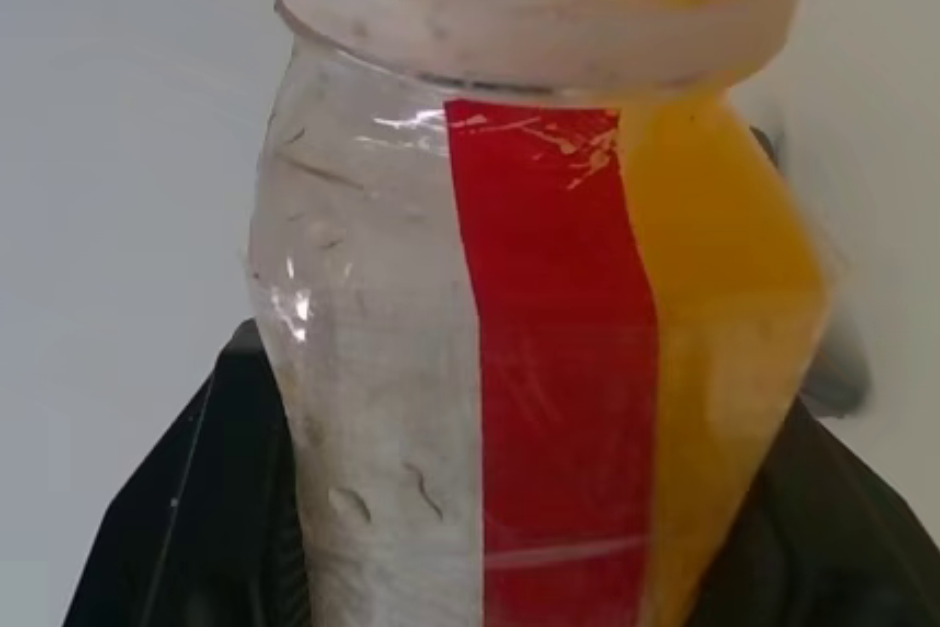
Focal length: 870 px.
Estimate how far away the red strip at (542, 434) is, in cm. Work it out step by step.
Physical size ≈ 1.2 cm
Opposite edges: (482, 438), (653, 429)
Size in pixels = √((653 − 482)² + (438 − 429)²) = 171 px
Depth = focal length × physical size / size in pixels = 870 × 1.2 / 171 = 6.1 cm
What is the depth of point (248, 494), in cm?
6.6
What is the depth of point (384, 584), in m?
0.072
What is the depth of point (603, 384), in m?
0.062
